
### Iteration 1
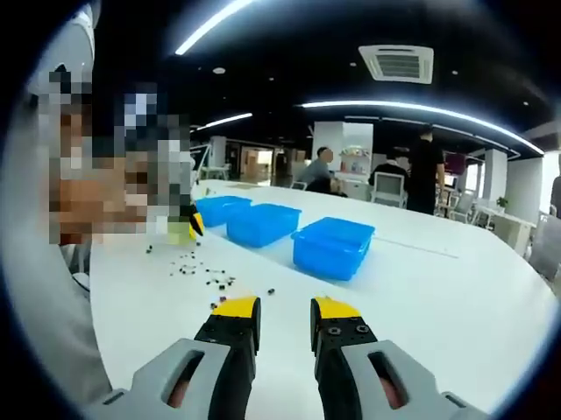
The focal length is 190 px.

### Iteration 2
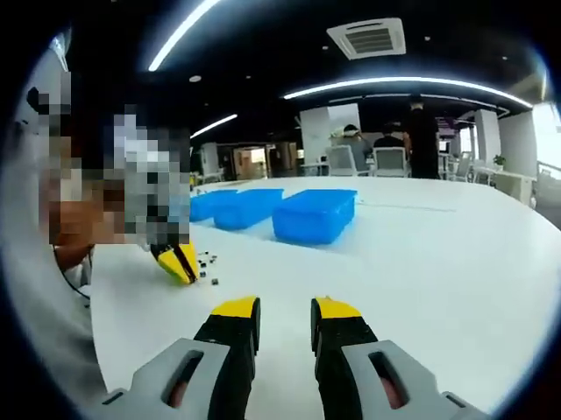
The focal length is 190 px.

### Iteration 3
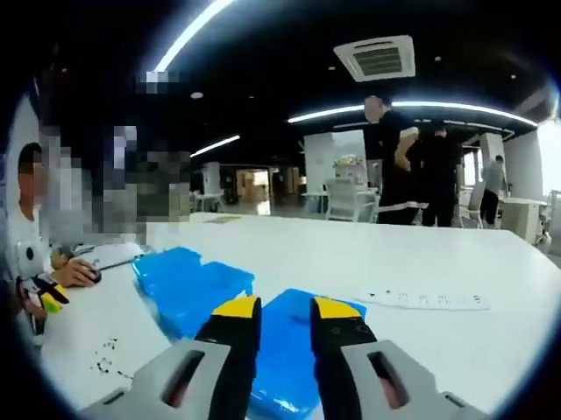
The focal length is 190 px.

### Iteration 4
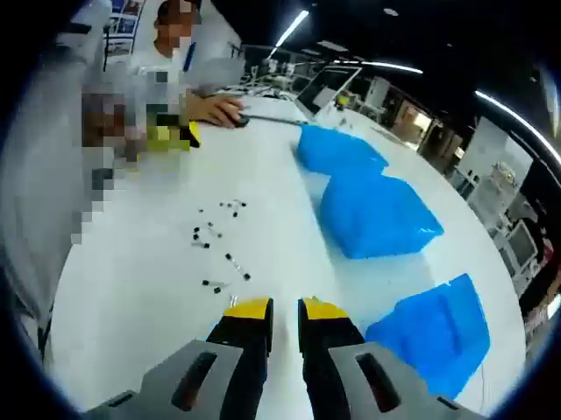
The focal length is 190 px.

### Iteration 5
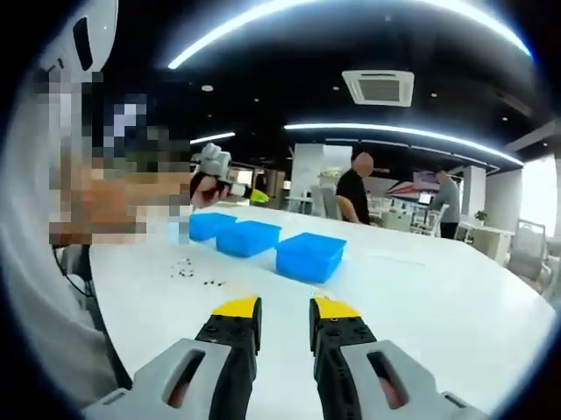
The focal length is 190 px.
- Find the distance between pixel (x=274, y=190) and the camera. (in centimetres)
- 474.9 centimeters, roughly.
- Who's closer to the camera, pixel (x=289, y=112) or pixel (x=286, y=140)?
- That would be pixel (x=289, y=112).
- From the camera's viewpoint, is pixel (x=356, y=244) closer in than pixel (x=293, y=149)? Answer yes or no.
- Yes.
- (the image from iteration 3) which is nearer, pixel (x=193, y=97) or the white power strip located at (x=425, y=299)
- The nearer one is the white power strip located at (x=425, y=299).
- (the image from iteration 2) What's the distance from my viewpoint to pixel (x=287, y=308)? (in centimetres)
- I'd say 15.6 centimeters.
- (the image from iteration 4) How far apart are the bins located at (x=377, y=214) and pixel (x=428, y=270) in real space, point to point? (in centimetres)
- I'd say 14.8 centimeters.
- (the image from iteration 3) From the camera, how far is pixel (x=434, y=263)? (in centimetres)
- About 34.5 centimeters from the camera.
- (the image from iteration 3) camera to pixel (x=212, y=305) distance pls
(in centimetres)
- It's about 23.2 centimeters away.
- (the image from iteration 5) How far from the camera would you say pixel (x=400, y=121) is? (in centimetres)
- Looks like 274.7 centimeters.
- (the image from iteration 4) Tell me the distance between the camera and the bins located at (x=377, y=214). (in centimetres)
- It's about 18.4 centimeters away.
